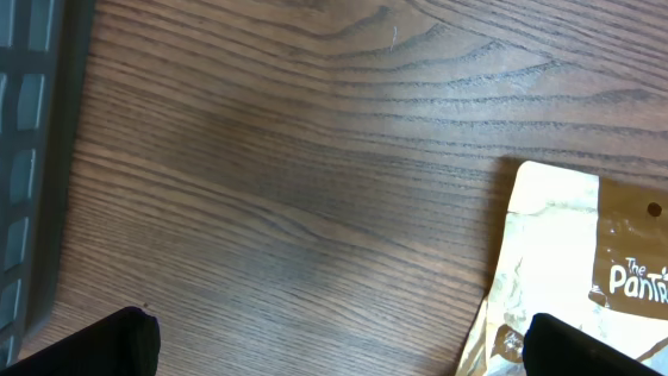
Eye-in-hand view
What's the depth of point [462, 85] in this frame? About 213 mm.
Tell me how far into the scene point [94, 302] sits, measured from the camera. About 261 mm.
Checking: how far is point [181, 32] from my camera right now? About 218 mm.
